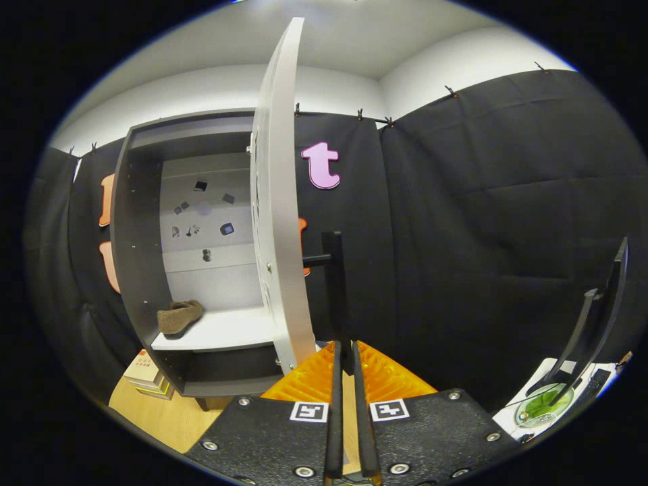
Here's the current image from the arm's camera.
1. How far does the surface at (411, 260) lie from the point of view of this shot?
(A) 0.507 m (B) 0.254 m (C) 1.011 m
C
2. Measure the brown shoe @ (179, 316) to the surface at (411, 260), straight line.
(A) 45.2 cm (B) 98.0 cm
B
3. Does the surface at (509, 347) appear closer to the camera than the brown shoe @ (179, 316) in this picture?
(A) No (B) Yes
A
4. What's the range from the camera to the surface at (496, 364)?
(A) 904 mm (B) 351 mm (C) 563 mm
C
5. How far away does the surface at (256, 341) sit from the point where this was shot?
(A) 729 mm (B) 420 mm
B
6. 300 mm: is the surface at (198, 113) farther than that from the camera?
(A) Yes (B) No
A
